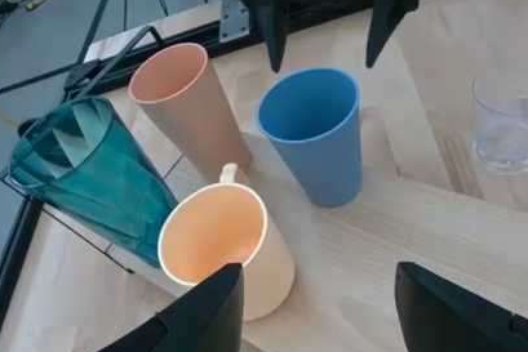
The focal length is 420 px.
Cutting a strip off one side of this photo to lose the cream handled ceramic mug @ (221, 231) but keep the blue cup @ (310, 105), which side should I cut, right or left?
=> left
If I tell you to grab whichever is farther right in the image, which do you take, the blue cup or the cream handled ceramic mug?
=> the blue cup
